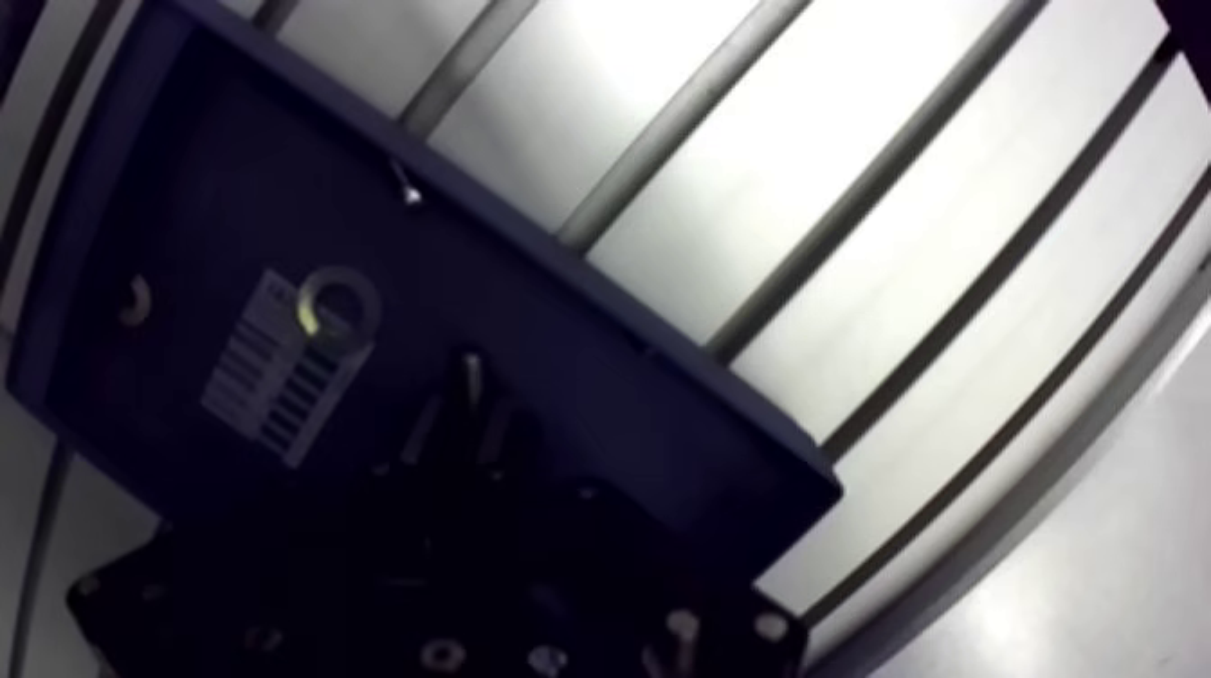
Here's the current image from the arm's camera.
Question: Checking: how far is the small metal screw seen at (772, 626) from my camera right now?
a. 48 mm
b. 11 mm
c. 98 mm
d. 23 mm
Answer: c.

